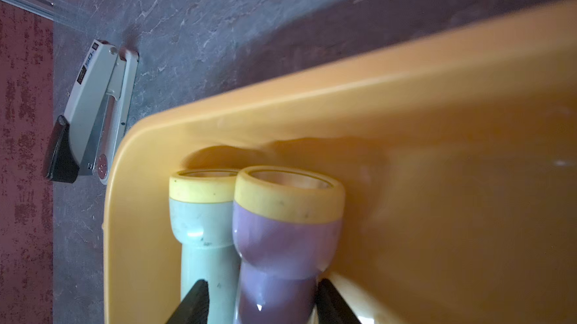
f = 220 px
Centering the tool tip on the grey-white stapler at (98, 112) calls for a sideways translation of 17cm left.
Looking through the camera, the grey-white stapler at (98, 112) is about 23cm away.
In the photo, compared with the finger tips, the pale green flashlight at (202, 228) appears higher.
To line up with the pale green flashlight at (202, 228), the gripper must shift left.
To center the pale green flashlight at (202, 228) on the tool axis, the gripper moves 3cm left and 2cm up.
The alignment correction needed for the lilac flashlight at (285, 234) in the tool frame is 1cm right and 4cm up.
